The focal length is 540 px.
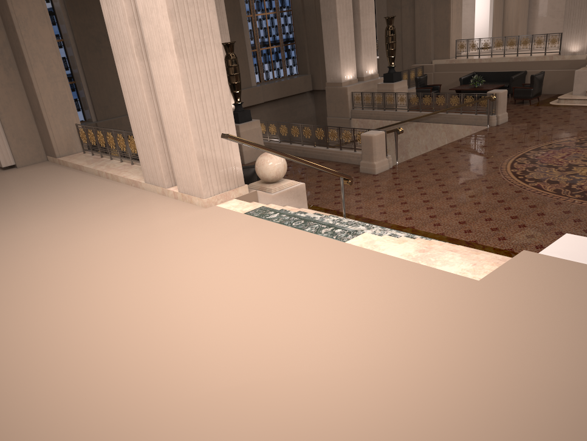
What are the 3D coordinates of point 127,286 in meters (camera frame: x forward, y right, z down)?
(5.29, -1.66, 0.66)

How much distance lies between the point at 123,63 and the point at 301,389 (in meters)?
6.04

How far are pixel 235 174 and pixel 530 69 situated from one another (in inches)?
544

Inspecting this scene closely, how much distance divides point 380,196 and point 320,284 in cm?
552

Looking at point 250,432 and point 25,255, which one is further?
point 25,255

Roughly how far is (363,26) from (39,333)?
15.8 meters

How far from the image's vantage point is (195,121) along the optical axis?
23.3 ft

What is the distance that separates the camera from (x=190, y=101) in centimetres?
700

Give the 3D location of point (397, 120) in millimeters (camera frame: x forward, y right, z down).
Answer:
(16516, 3093, -2961)

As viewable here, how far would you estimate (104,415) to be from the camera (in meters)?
3.40

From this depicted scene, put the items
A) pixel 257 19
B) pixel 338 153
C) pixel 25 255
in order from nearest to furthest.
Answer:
pixel 25 255 → pixel 338 153 → pixel 257 19

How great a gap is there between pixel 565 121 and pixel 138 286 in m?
12.3

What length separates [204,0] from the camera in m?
6.92

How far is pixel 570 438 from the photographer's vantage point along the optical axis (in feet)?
9.07

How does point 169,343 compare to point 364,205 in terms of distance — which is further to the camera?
point 364,205

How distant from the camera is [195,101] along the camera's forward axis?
706 centimetres

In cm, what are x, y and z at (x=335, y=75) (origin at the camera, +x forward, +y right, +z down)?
(1787, 135, -459)

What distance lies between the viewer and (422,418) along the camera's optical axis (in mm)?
3033

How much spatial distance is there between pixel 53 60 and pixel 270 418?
1032 centimetres

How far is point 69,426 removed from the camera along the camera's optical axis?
3341 millimetres

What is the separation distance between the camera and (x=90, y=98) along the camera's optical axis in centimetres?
1926

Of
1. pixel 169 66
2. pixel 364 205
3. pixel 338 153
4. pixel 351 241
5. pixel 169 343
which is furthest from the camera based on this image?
pixel 338 153

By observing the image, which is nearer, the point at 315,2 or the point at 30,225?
the point at 30,225
